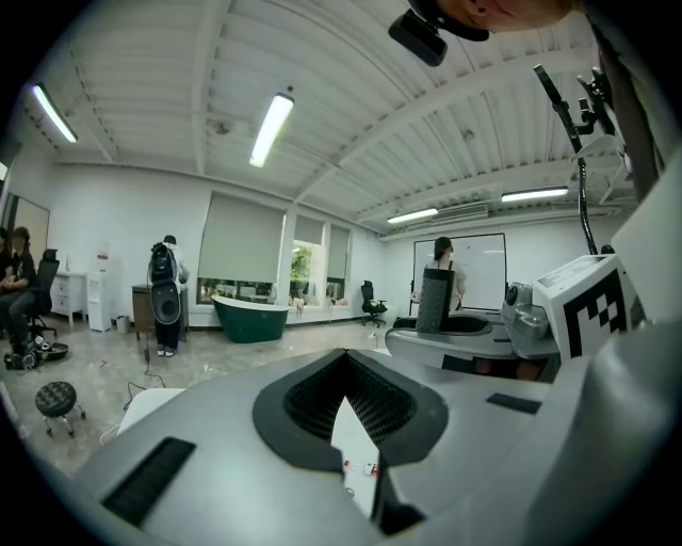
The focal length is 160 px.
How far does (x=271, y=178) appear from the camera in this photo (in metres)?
2.698

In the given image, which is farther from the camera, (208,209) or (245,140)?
(208,209)

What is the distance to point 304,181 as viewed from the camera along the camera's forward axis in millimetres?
2851

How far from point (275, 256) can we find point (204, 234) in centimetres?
148.7

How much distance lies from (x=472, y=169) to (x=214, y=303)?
4545 mm

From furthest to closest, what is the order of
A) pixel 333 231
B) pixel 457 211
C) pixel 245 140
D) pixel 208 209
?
pixel 333 231 → pixel 457 211 → pixel 208 209 → pixel 245 140

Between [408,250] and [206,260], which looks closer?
[206,260]

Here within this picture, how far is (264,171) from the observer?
245.5 centimetres

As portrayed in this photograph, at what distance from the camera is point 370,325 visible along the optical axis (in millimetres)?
4005

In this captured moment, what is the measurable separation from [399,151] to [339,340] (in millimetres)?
3249

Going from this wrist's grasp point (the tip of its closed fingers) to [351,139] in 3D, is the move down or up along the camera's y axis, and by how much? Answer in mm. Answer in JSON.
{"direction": "up", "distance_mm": 1809}

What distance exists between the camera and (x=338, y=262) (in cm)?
430.3

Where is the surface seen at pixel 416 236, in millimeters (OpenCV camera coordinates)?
(2170, -1049, 4557)

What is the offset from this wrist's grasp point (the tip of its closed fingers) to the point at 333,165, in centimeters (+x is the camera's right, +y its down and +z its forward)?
(-16.5, -155.8, 194.9)

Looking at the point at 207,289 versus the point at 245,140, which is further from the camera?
the point at 207,289

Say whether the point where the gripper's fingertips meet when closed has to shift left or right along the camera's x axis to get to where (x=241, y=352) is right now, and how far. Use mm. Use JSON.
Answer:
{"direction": "left", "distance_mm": 1431}

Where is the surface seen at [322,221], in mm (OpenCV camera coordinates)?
(-554, -1273, 3992)

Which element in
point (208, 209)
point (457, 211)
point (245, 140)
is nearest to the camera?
point (245, 140)

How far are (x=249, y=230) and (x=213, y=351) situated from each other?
227.6 cm

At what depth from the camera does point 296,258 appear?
361.0cm

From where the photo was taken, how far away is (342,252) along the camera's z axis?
4.386m

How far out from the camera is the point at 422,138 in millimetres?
1600

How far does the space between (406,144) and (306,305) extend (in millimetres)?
3678

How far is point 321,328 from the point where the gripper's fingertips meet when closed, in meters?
3.585

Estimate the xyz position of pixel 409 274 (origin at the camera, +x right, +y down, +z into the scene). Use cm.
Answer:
(196.0, 10.8, 460.5)

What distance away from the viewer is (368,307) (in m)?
4.127

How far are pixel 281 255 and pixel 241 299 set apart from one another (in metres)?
1.239
